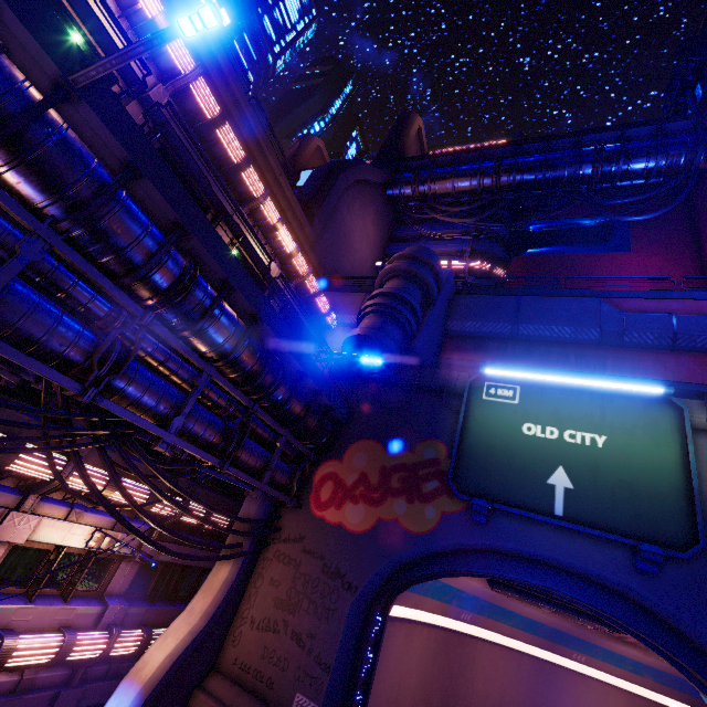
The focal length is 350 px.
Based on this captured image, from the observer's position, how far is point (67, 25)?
10.8 meters

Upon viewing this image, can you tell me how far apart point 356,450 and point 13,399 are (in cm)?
1243

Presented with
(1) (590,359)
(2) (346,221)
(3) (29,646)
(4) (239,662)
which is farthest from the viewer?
(2) (346,221)

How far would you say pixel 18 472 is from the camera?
10.0 meters

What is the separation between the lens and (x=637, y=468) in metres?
12.3

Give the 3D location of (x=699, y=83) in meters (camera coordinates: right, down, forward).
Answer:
(32.54, -25.38, 33.22)

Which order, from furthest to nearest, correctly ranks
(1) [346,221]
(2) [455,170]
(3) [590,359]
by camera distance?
1. (2) [455,170]
2. (1) [346,221]
3. (3) [590,359]

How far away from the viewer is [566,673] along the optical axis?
3216 centimetres

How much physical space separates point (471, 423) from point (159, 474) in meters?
11.7

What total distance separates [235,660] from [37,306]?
1433 centimetres

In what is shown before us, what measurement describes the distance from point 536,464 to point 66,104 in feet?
54.9

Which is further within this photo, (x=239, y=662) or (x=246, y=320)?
(x=239, y=662)

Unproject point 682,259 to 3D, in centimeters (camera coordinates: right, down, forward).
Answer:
(2650, -761, 2850)

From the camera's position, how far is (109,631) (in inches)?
496

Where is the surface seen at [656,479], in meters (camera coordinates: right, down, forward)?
(10.27, 4.28, 11.97)

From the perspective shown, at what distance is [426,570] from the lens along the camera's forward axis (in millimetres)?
15352

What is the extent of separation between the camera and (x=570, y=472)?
508 inches

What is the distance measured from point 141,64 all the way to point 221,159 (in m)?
8.28

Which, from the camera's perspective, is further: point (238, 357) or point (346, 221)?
point (346, 221)

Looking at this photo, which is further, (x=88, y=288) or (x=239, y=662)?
(x=239, y=662)

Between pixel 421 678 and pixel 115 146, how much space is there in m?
30.6

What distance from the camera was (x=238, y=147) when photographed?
15.4 meters

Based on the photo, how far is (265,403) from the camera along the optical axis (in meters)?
13.2
